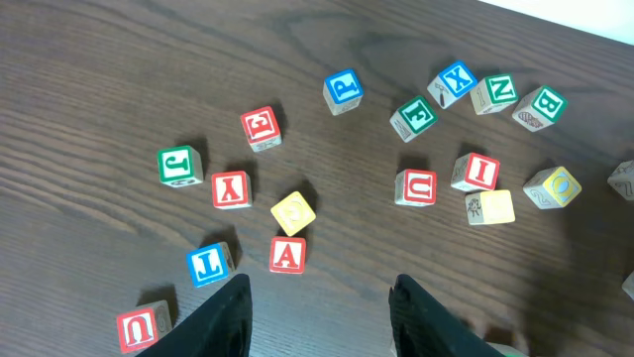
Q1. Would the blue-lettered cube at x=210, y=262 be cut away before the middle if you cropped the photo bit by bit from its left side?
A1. Yes

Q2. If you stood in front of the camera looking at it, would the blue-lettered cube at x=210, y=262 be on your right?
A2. Yes

